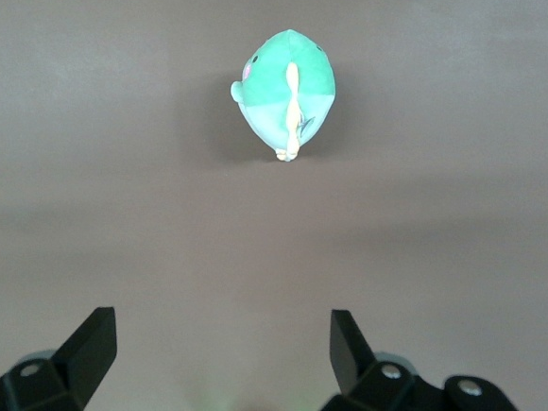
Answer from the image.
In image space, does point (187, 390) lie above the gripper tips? No.
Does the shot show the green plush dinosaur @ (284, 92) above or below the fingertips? Above.
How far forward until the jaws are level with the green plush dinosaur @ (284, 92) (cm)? Around 22.4 centimetres.
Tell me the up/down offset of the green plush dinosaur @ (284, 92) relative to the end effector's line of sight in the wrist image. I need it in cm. Up by 13.0 centimetres.
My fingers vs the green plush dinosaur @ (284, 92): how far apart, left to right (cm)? Right by 4.7 centimetres.
